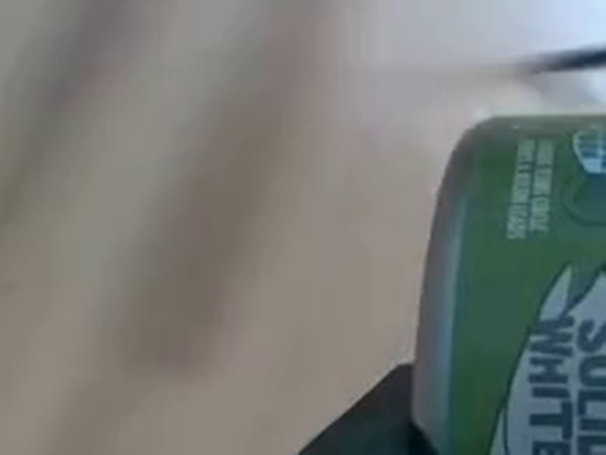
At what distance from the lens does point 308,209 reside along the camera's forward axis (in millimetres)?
313

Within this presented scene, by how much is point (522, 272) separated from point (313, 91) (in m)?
0.240

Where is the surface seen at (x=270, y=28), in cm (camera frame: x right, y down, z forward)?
(-0.9, -6.5, 30.4)

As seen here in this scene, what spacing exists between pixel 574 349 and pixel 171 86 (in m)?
0.218

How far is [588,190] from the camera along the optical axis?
0.276 ft

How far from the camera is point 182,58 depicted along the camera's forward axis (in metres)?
0.282

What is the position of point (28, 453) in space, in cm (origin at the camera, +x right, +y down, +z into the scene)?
(-6.9, 5.9, 25.0)

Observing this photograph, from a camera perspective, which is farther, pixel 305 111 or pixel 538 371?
pixel 305 111

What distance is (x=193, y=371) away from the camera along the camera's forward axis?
0.928 ft

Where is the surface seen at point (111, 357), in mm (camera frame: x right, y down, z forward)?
(-52, 37, 265)

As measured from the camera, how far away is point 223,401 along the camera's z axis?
0.289 metres

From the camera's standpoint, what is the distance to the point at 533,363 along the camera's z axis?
78mm

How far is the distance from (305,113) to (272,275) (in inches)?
2.23

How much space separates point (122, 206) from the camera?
0.269 meters

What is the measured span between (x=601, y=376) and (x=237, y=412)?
0.741 ft

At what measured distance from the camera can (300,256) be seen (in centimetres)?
31.0

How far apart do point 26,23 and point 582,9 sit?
0.280 meters

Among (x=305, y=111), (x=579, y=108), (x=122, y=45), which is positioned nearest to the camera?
(x=122, y=45)

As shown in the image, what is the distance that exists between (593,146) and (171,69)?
0.678 ft

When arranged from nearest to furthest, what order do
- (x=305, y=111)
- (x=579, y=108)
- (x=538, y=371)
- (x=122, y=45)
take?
(x=538, y=371) < (x=122, y=45) < (x=305, y=111) < (x=579, y=108)

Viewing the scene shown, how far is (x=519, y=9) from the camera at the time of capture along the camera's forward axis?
15.56 inches

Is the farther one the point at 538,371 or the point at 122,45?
the point at 122,45
